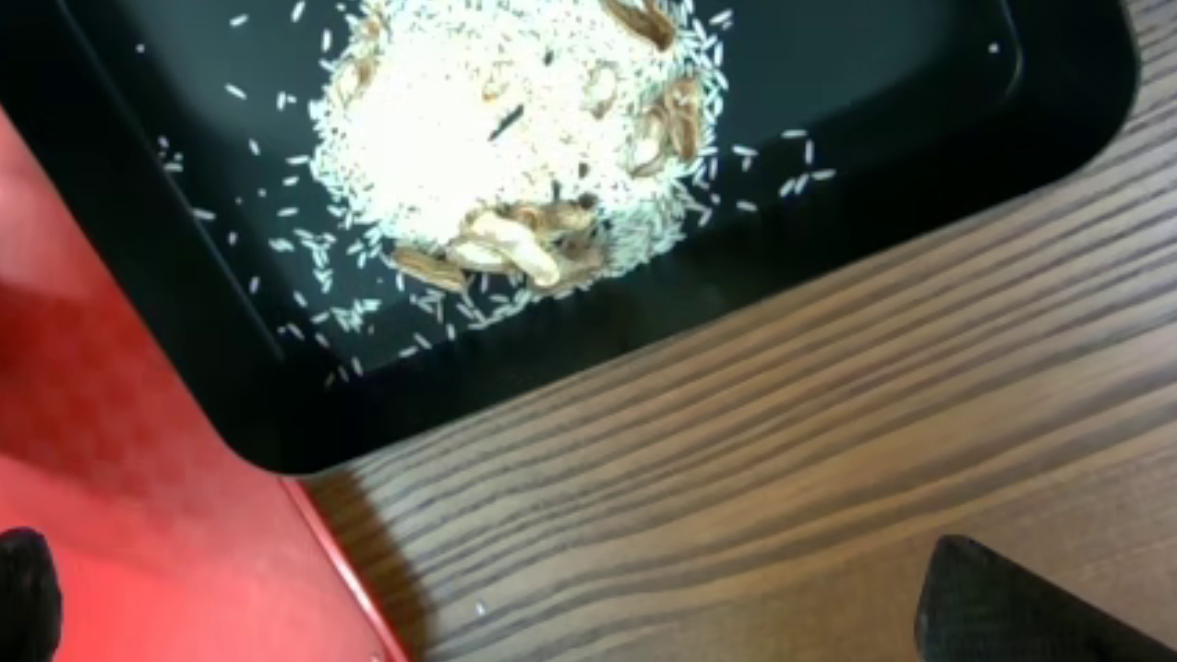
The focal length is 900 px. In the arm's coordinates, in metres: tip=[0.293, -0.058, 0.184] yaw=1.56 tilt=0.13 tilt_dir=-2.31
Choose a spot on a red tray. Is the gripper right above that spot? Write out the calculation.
Red tray: pixel (228, 649)
Where the gripper would land: (552, 158)
Gap right in the image ~ -0.126 m
Gap up in the image ~ -0.211 m
Image right, in the arm's axes = (cos(yaw), sin(yaw)) = (cos(1.56), sin(1.56)) = (0.011, 1.000)
Image up, in the arm's axes = (-sin(yaw), cos(yaw)) = (-1.000, 0.011)
Move = gap right * image right + gap up * image up = -0.126 * (0.011, 1.000) + (-0.211) * (-1.000, 0.011) = (0.210, -0.128) m
New position = tip + move = (0.293, -0.058) + (0.210, -0.128) = (0.503, -0.186) m
Length of the move = sqrt(0.210**2 + (-0.128)**2) = 0.246 m
Lined up (within 0.02 m)? 0.246 >= 0.02, so no
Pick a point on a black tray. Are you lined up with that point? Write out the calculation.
Black tray: pixel (929, 42)
Where the gripper would land: (552, 158)
Gap right in the image ~ 0.104 m
Gap up in the image ~ 0.035 m
Image right, in the arm's axes = (cos(yaw), sin(yaw)) = (cos(1.56), sin(1.56)) = (0.011, 1.000)
Image up, in the arm's axes = (-sin(yaw), cos(yaw)) = (-1.000, 0.011)
Move = gap right * image right + gap up * image up = 0.104 * (0.011, 1.000) + 0.035 * (-1.000, 0.011) = (-0.034, 0.104) m
New position = tip + move = (0.293, -0.058) + (-0.034, 0.104) = (0.259, 0.046) m
Length of the move = sqrt((-0.034)**2 + 0.104**2) = 0.109 m
Lined up (within 0.02 m)? 0.109 >= 0.02, so no
